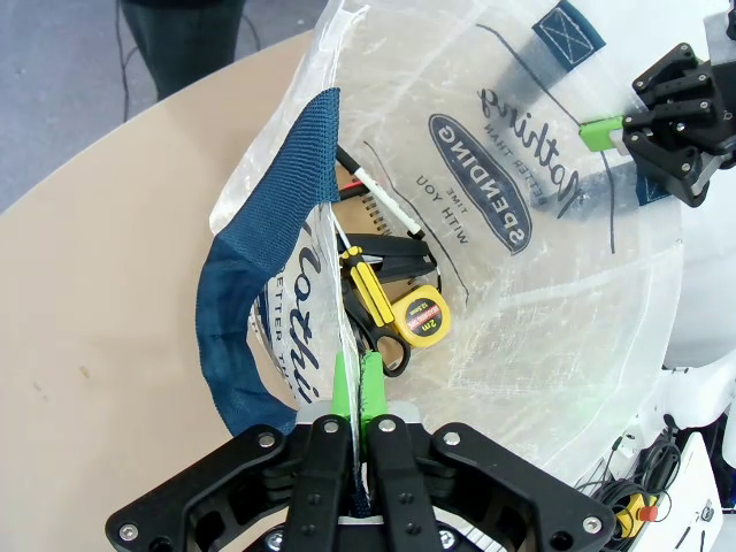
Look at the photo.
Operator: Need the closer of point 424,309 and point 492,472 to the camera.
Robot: point 492,472
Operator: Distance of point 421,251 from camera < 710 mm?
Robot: Yep
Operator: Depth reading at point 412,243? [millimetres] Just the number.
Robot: 392
